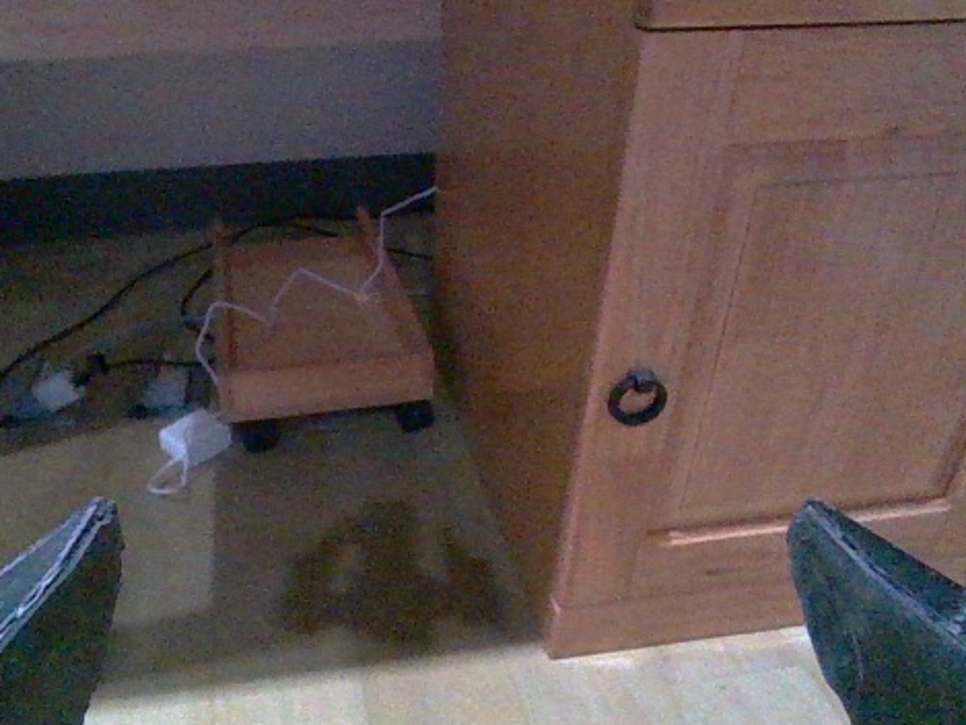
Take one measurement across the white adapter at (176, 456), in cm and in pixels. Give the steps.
Actual size: about 10.4 cm
Endpoints: (149, 482), (218, 417)
Apparent size = sqrt((218 - 149)^2 + (482 - 417)^2) = 95 px
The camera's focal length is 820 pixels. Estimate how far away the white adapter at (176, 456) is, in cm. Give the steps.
Distance from the camera = focal length * actual size / apparent size = 820 * 10.4 / 95 = 89.8 cm
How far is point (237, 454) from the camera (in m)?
0.937
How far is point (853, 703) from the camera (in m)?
0.088
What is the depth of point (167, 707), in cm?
68.4
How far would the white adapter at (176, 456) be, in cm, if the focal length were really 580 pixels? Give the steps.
Distance from the camera = focal length * actual size / apparent size = 580 * 10.4 / 95 = 63.5 cm
